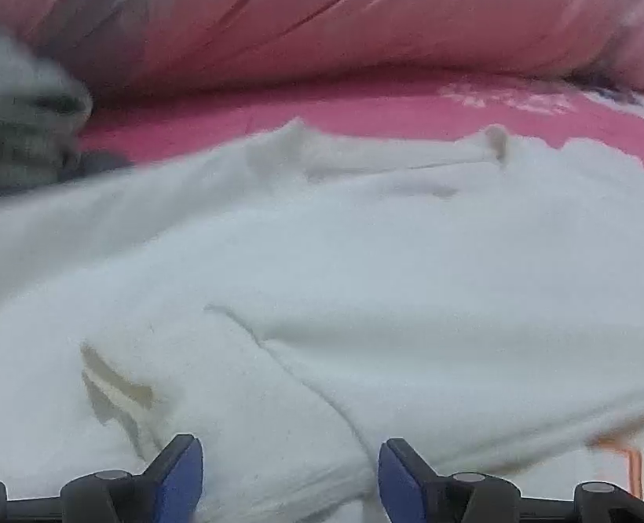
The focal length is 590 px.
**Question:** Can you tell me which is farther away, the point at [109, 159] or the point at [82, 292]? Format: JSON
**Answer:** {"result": "point at [109, 159]"}

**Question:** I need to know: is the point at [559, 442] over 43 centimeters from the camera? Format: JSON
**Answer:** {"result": false}

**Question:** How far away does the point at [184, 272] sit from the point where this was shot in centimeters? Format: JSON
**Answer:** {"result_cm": 25.9}

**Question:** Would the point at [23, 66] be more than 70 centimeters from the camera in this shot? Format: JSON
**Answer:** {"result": false}

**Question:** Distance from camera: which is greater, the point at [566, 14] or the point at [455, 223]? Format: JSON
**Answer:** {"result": "point at [566, 14]"}

